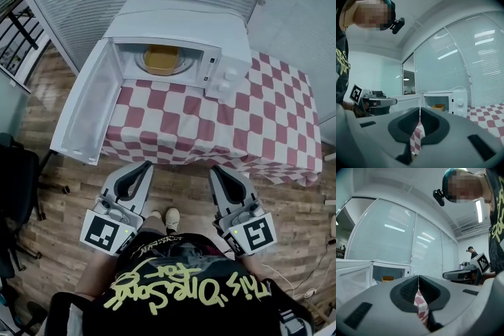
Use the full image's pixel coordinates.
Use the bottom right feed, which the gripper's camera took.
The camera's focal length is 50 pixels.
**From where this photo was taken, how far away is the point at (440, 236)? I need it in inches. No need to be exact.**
Depth: 62 inches.

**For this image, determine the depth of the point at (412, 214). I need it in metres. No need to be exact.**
1.07 metres, roughly.

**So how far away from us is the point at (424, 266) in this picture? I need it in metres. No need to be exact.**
It's roughly 1.02 metres from the lens.

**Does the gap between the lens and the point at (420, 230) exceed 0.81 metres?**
yep

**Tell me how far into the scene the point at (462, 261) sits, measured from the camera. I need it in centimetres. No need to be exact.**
Looks like 232 centimetres.

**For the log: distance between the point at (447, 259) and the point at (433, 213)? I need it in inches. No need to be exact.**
The distance is about 75 inches.

